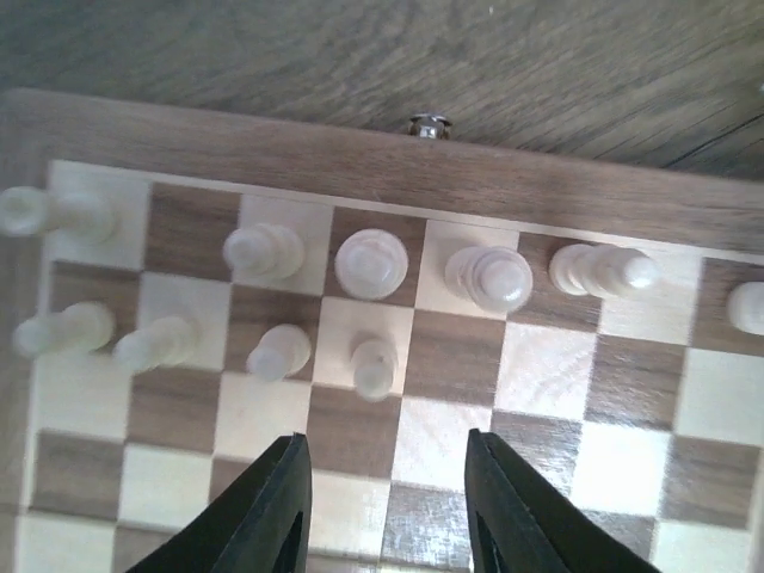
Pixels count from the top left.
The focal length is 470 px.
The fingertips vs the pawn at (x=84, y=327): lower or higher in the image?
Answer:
In the image, the fingertips appear lower than the pawn at (x=84, y=327).
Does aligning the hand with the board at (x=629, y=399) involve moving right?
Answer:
yes
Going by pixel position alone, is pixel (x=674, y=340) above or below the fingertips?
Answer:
In the photo, pixel (x=674, y=340) is above the fingertips.
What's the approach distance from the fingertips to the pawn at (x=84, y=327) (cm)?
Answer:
That'd be 6 cm.
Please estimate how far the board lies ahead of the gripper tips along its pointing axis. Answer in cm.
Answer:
Still 5 cm.
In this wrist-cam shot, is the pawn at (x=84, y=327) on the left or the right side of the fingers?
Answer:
Easy: left.
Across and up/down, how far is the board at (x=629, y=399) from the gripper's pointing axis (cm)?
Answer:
Move 8 cm right and 3 cm down.
